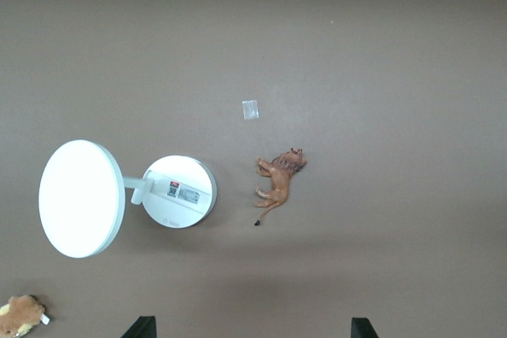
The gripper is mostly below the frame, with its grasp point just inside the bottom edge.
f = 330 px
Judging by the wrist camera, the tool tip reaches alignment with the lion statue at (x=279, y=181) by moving up.
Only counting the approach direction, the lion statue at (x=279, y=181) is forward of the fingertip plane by 38 cm.
